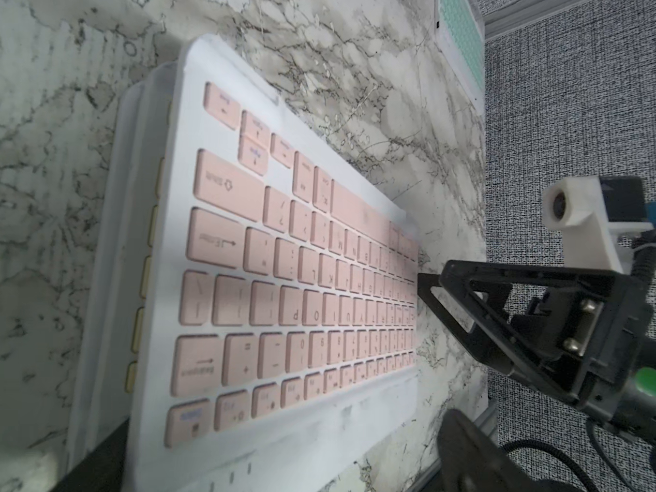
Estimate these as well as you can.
How far off is the point at (276, 6) from whoever took this picture (m)?
From the lens, the point at (276, 6) is about 0.190 metres away.
How far off is the point at (645, 342) from whoever took this picture (m)?
From the lens, the point at (645, 342) is about 0.200 metres away.
How far off is the point at (221, 469) from whoever took this picture (m)?
From the lens, the point at (221, 469) is about 0.088 metres away.
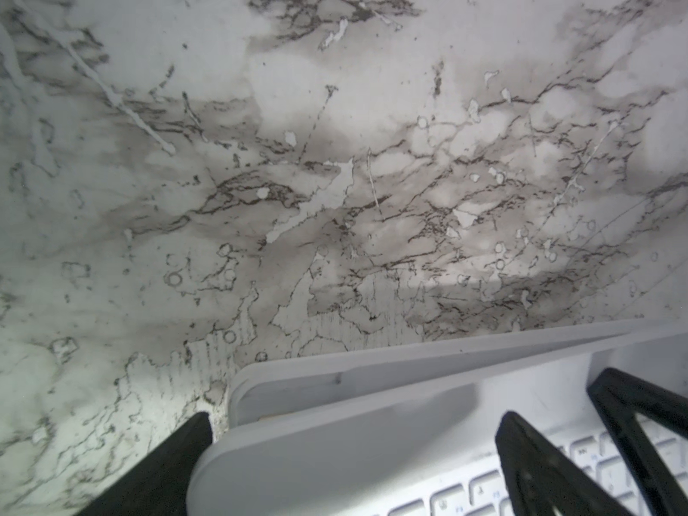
How far off is the point at (672, 53) from whoever took this picture (m)?
From the lens, the point at (672, 53) is about 0.152 metres away.
How far off is the point at (208, 320) from whoever took this picture (m)?
From the lens, the point at (208, 320) is about 0.120 metres away.
How far off is the point at (11, 456) from whoever took this picture (m)?
From the lens, the point at (11, 456) is about 0.111 metres away.
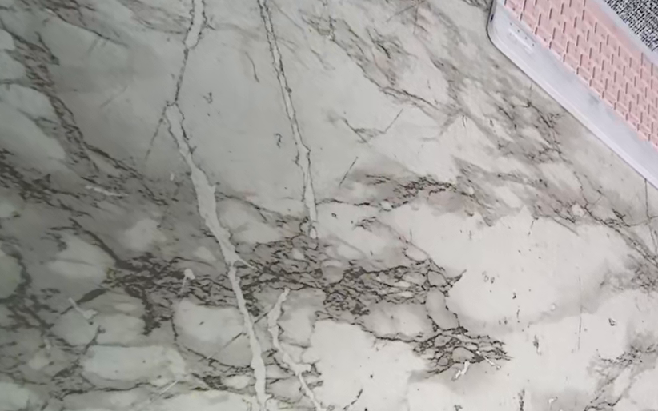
How far off is the pink keypad near (591, 47) from whoever took this picture (m)?
From the lens, the pink keypad near (591, 47) is about 0.451 metres away.
How far off is the point at (409, 285) from whoever took this picture (m)?
From the lens, the point at (409, 285) is about 0.291 metres away.
How far off is the point at (449, 240) from whoever took this picture (m)?
From the lens, the point at (449, 240) is about 0.315 metres away.
